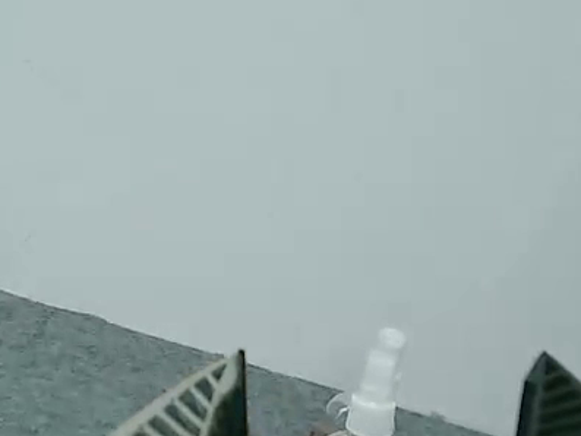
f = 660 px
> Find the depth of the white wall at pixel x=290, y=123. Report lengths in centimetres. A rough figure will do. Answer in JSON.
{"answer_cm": 53}
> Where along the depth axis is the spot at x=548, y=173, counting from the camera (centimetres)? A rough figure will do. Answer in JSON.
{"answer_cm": 51}
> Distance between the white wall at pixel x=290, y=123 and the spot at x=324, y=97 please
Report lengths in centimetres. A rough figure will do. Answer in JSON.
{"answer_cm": 3}
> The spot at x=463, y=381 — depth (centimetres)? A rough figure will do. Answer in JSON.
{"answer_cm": 58}
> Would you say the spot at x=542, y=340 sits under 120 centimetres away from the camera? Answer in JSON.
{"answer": true}
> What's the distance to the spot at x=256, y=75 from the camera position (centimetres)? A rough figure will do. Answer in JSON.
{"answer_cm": 52}
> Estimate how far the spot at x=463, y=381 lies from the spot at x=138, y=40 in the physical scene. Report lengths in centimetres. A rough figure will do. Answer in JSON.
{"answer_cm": 40}
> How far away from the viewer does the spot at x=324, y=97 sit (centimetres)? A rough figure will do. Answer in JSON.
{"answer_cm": 52}
